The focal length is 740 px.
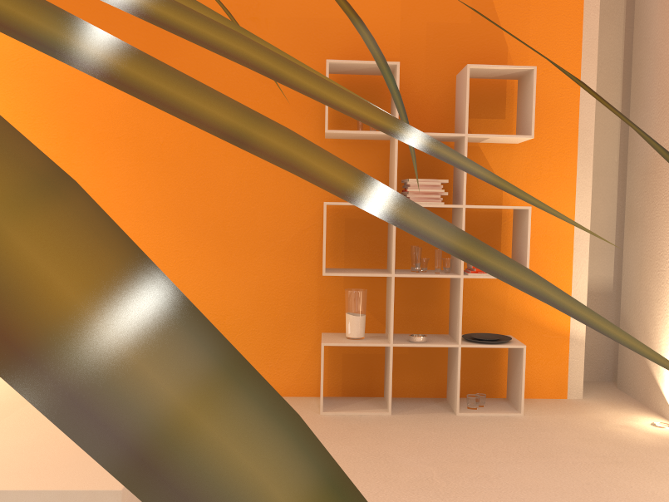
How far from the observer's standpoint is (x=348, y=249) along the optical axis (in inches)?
179

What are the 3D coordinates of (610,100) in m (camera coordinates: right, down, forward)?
(1.90, -1.04, 5.02)

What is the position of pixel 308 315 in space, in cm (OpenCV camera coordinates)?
(-16, 40, 458)

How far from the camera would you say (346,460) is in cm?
344

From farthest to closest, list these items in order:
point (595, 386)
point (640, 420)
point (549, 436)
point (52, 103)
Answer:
point (595, 386)
point (52, 103)
point (640, 420)
point (549, 436)

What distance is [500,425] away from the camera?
404cm

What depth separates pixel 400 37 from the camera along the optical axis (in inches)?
177

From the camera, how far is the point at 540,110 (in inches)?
178

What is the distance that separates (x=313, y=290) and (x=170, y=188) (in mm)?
1067

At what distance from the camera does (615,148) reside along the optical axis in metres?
5.04

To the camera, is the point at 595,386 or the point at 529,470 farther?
the point at 595,386

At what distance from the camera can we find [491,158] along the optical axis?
4537 millimetres

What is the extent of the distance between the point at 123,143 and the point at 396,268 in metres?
1.82

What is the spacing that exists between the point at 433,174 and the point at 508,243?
635 millimetres

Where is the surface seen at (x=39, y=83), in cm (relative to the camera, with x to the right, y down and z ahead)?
(-175, -100, 448)

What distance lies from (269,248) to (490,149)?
4.91 ft

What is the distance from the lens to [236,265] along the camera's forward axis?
456 centimetres

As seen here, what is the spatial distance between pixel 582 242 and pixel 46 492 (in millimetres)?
3433

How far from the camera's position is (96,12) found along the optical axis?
4.46 meters

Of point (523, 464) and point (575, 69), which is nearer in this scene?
point (523, 464)

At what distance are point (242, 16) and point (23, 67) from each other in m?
1.33

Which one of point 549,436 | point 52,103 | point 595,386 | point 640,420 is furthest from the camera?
point 595,386

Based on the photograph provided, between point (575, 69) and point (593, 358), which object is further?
point (593, 358)
